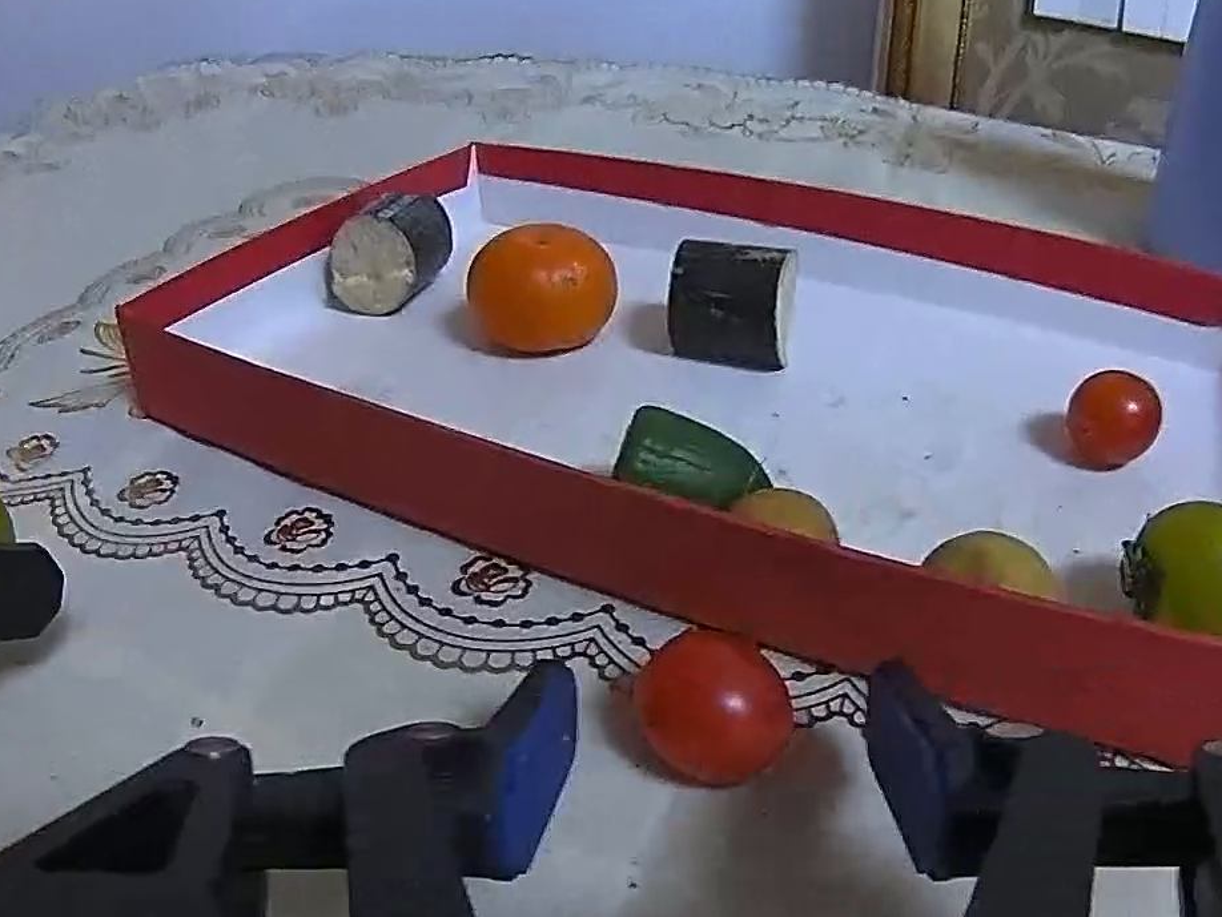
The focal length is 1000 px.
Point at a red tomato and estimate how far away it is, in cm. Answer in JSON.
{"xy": [714, 704], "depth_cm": 16.0}
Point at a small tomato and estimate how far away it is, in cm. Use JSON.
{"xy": [1113, 418], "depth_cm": 25.2}
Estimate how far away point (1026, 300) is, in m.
0.329
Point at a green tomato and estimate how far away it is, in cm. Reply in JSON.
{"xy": [1206, 564], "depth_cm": 18.4}
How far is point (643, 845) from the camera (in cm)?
15.9
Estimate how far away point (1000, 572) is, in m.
0.182
